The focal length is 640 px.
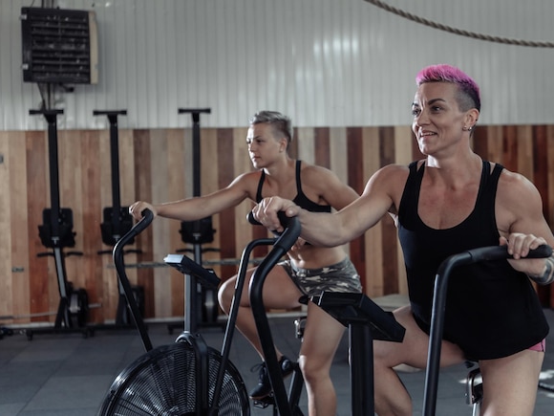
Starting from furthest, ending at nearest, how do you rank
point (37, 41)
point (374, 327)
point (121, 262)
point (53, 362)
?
1. point (37, 41)
2. point (53, 362)
3. point (121, 262)
4. point (374, 327)

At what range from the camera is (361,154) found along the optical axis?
6.92 meters

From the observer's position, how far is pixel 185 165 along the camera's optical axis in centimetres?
671

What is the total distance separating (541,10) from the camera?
23.7ft

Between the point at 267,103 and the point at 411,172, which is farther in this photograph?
the point at 267,103

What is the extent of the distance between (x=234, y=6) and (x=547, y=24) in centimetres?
354

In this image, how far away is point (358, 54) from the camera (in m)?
6.94

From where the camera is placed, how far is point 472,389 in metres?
2.15

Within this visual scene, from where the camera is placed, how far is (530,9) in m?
7.18

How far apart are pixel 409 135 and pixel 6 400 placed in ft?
15.6

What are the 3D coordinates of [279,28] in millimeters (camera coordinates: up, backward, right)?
(1919, -6836, 26)

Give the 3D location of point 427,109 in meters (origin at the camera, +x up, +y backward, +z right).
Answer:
(0.31, -2.03, 0.48)

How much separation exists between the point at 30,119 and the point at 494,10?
16.9 feet

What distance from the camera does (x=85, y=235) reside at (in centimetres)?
656

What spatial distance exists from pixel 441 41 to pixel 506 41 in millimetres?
4312

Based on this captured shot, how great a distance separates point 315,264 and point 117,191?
354cm

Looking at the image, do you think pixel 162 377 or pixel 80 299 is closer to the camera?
pixel 162 377

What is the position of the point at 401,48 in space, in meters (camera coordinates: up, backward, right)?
(1.74, -6.99, 1.36)

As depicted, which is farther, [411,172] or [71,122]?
[71,122]

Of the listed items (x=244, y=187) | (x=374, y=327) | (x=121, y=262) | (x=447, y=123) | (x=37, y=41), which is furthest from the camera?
(x=37, y=41)

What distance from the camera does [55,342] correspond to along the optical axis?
5827mm

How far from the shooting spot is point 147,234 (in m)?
6.67

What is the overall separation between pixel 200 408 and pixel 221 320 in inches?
173
